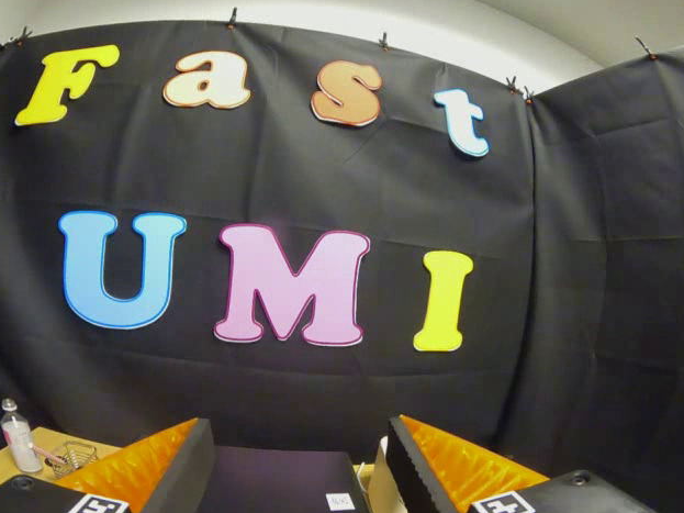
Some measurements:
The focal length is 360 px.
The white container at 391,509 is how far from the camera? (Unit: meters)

I'd say 0.419 m.

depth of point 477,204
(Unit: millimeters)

Maybe 1009 mm.

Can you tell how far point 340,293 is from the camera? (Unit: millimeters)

Close to 843 mm.

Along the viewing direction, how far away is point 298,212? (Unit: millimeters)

Somewhere near 847 mm.

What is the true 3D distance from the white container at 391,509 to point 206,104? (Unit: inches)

My estimate is 42.7 in.

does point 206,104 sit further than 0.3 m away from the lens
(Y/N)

Y

